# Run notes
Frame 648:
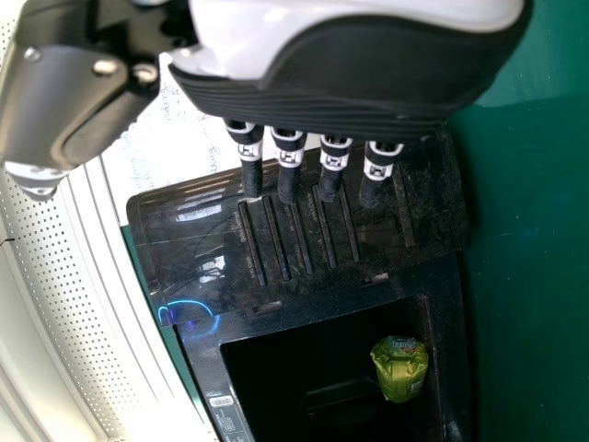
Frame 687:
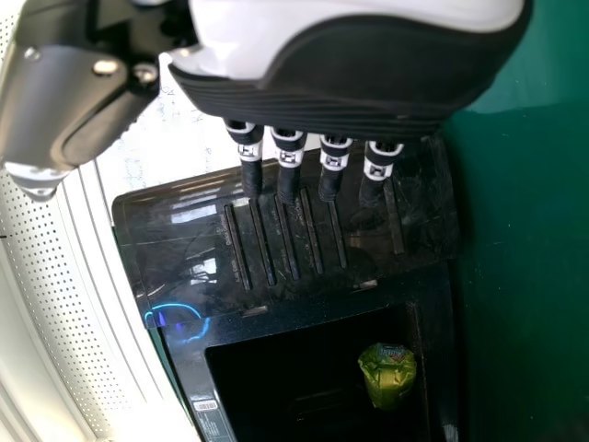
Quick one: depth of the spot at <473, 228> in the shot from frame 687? 9.8 inches
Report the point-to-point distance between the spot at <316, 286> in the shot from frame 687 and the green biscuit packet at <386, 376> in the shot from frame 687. 5.5 inches
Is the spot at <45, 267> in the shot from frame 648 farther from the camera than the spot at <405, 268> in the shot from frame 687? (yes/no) yes
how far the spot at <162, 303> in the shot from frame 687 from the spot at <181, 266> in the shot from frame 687 1.3 inches
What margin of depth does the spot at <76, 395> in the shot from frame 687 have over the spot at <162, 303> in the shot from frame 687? 19.3 inches
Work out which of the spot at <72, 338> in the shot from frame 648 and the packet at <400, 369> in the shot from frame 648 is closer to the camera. the packet at <400, 369> in the shot from frame 648
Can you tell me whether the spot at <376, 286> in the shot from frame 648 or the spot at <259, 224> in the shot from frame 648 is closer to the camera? the spot at <259, 224> in the shot from frame 648
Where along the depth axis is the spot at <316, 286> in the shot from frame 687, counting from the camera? 9.5 inches
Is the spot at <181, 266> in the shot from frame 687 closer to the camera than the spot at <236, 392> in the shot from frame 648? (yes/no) yes
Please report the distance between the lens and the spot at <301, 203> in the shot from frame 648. 9.3 inches
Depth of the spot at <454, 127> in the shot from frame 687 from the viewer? 9.6 inches
